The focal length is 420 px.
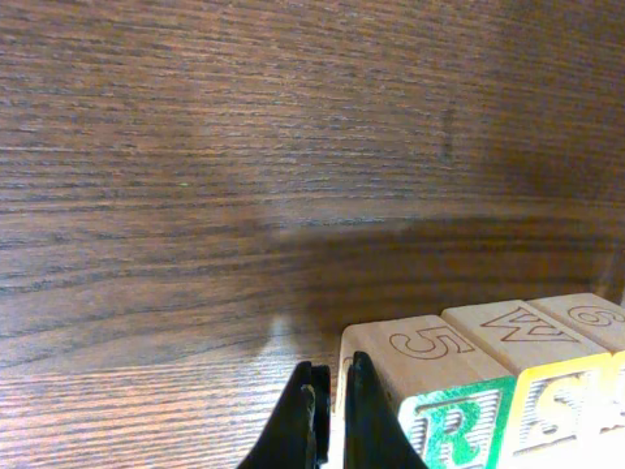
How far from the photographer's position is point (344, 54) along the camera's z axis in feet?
0.305

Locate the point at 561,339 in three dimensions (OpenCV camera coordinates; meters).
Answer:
(0.064, 0.027, 0.106)

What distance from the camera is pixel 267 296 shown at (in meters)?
0.103

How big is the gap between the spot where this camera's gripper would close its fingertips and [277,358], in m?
0.017

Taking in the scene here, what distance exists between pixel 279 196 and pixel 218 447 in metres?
0.068

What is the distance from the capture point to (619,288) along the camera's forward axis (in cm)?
14.5

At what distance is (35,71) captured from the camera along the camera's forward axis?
0.251 ft

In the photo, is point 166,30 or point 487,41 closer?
point 166,30

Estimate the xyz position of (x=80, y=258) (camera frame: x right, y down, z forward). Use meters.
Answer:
(-0.048, 0.005, 0.087)

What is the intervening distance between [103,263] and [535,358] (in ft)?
0.325

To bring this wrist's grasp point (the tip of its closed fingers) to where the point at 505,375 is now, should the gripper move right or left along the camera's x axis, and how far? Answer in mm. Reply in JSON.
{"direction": "right", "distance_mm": 42}

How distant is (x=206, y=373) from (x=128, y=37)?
0.247 ft

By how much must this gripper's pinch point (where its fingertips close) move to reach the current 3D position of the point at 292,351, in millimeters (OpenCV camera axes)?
(-7, -4, 14)

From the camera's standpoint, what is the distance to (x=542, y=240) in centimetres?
12.7

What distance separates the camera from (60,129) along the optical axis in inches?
3.16

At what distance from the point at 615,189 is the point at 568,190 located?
20mm

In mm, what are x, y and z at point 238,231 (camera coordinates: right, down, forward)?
(-17, -1, 96)

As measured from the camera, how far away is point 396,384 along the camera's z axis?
0.088 meters

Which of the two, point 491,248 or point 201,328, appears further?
point 491,248

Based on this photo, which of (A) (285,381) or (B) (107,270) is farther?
(A) (285,381)

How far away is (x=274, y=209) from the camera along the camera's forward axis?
97mm

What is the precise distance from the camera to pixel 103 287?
9.0 centimetres

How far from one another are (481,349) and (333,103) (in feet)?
0.223

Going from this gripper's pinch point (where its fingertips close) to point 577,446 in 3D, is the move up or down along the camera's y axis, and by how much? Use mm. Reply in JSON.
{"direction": "down", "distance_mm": 21}

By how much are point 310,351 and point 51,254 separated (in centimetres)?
6.4
